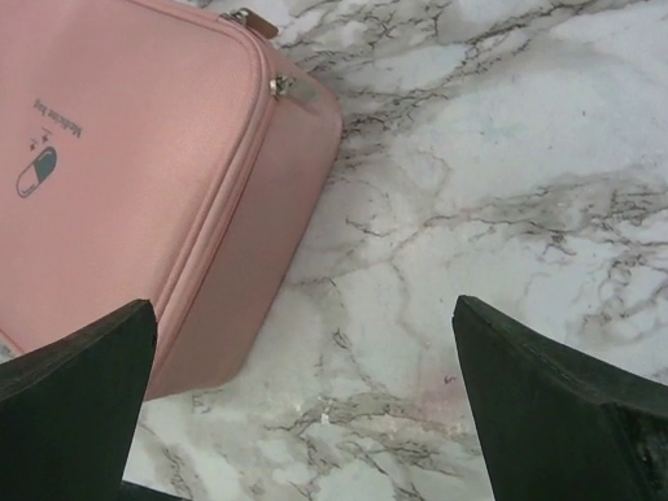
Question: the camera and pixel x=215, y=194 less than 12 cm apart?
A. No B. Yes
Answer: A. No

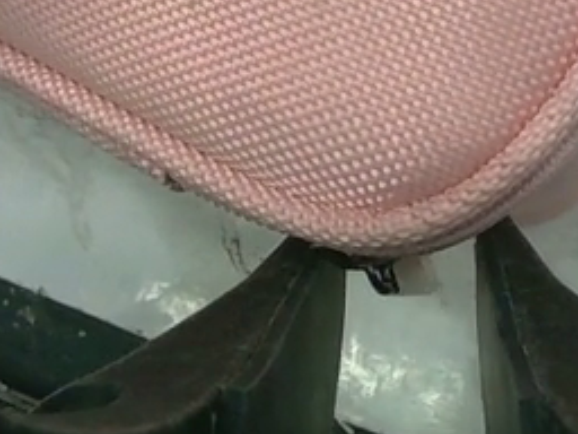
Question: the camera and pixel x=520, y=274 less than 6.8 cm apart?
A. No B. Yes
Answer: A. No

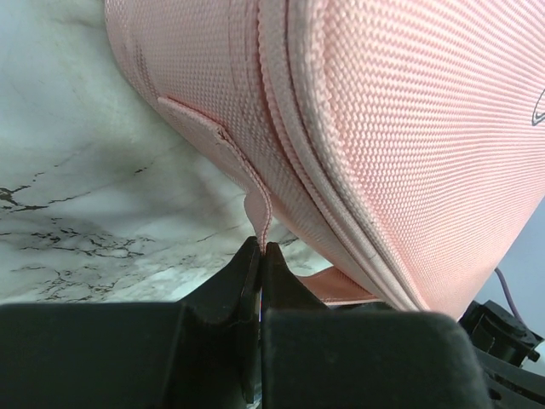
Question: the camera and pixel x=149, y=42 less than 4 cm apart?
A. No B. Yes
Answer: A. No

